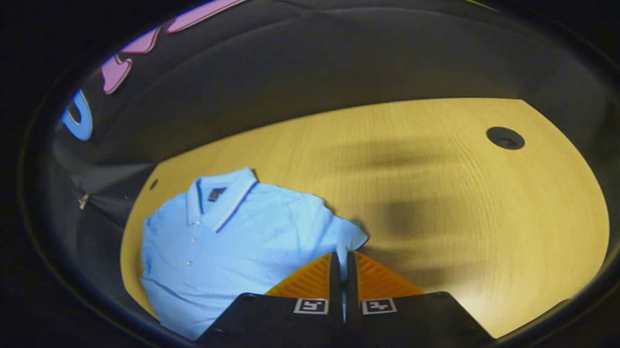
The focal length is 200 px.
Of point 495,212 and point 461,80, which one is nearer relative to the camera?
point 495,212

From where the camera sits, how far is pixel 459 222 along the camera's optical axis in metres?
0.16

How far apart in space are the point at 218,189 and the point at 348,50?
0.34 meters

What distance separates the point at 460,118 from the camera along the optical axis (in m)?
0.24

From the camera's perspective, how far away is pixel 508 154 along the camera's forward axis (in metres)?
0.17

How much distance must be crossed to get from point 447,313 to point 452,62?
36.9 cm

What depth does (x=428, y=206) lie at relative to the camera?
0.19m

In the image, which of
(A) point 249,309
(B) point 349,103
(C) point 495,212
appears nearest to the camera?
(A) point 249,309

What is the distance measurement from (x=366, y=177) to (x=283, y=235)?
0.13 metres

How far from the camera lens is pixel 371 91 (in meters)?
0.31

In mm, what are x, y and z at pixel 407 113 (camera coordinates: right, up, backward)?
(164, 121, -295)

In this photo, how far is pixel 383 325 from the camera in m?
0.05

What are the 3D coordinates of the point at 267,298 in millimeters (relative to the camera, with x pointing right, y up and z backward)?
(-22, -64, -73)

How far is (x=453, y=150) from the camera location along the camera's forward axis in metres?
0.22

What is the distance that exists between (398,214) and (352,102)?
25.6cm

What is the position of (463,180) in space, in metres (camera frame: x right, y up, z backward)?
(0.183, -0.008, -0.185)

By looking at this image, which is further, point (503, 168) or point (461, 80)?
point (461, 80)

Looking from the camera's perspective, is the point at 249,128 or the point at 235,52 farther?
the point at 249,128

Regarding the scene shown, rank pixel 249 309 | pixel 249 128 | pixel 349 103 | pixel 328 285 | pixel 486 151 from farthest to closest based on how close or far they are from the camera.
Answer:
pixel 249 128, pixel 349 103, pixel 486 151, pixel 328 285, pixel 249 309

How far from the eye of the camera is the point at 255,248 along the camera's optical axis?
23.2cm

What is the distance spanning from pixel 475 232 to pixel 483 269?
0.05 metres

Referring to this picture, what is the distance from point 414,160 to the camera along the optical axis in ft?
0.76

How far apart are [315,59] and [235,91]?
164 mm
